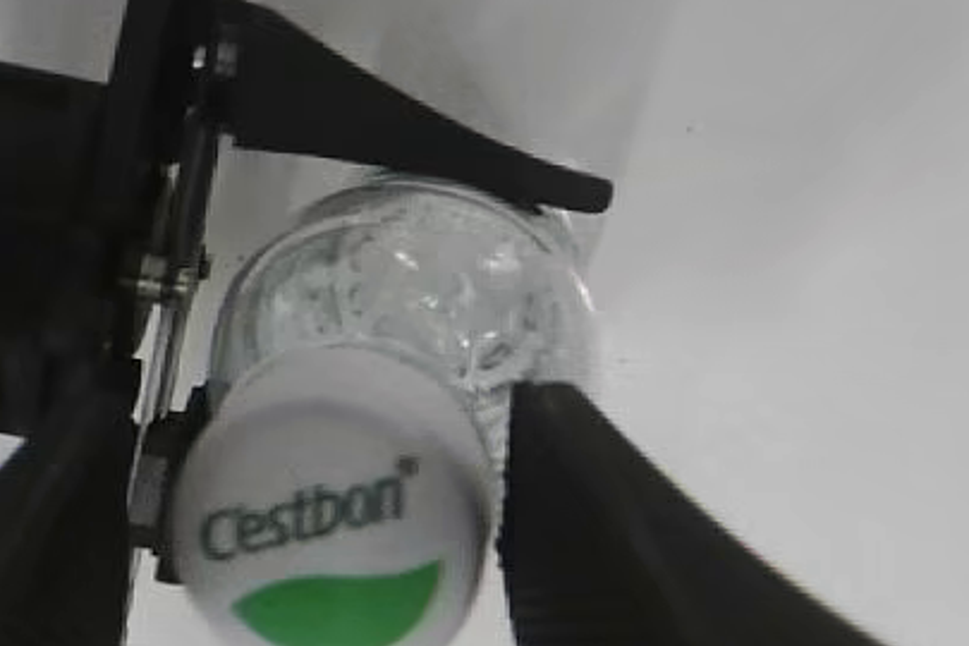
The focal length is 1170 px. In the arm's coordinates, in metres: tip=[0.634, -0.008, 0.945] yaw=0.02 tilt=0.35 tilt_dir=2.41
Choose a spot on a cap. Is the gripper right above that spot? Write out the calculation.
Cap: at (328, 525)
Spot straight below the gripper: (317, 475)
Gap right in the image ≈ 0.004 m
Gap up in the image ≈ 0.000 m
Image right, in the arm's axes = (cos(yaw), sin(yaw)) = (cos(0.02), sin(0.02)) = (1.000, 0.020)
Image up, in the arm's axes = (-sin(yaw), cos(yaw)) = (-0.020, 1.000)
Move = gap right · image right + gap up · image up = 0.004 · (1.000, 0.020) + 0.000 · (-0.020, 1.000) = (0.004, 0.000) m
Goal = tip + move = (0.634, -0.008) + (0.004, 0.000) = (0.638, -0.008) m
Length of the move = √(0.004² + 0.000²) = 0.004 m
Lined up (within 0.02 m)? 0.004 < 0.02, so yes
